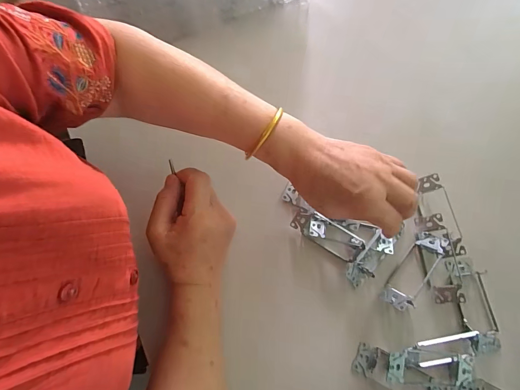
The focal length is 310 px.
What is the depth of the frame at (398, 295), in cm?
37.5
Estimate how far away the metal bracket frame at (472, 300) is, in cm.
36.4
